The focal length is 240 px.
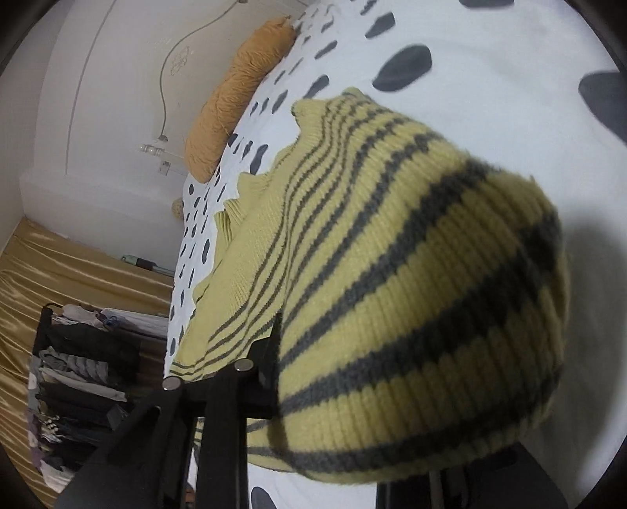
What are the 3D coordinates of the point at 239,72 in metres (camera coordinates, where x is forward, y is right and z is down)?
(0.718, -0.287, -0.743)

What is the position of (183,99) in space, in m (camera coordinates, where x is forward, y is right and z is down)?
(1.227, -0.881, -1.098)

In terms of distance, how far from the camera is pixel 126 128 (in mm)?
1219

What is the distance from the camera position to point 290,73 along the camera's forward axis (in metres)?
0.460

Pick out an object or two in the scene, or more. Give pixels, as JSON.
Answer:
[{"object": "sweater", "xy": [392, 274]}, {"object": "gold curtain", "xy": [59, 274]}, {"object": "clothes rack", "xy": [78, 372]}]

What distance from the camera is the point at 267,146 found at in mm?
353

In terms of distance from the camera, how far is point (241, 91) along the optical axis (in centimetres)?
75.8

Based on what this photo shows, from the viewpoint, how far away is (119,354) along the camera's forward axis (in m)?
0.985

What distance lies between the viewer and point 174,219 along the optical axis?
187.7 cm

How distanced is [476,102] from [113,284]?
2.250m

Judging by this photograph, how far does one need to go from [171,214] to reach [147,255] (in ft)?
1.526

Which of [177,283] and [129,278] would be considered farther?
[129,278]

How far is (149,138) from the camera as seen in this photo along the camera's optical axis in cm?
135.9

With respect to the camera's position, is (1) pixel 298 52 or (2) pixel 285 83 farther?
(1) pixel 298 52

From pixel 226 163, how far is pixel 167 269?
182.3 centimetres

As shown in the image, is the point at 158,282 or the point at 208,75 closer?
the point at 208,75

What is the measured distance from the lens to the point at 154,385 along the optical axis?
1.313 m

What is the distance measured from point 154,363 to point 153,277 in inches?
30.10
